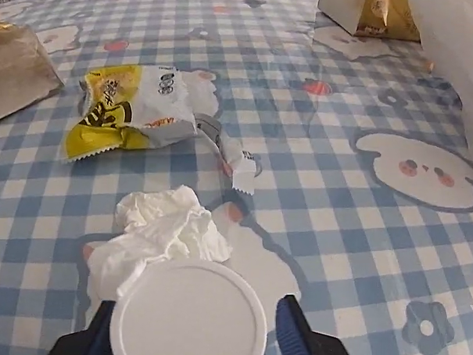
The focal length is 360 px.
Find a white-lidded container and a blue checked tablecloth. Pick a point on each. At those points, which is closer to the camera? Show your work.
White-lidded container: pixel (189, 332), depth ≈ 7.8 cm
Blue checked tablecloth: pixel (311, 164), depth ≈ 21.0 cm
Compare the depths: 7.8 < 21.0
Closer: white-lidded container
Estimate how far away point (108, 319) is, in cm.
9.6
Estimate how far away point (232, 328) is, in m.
0.078
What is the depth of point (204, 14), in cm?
35.6
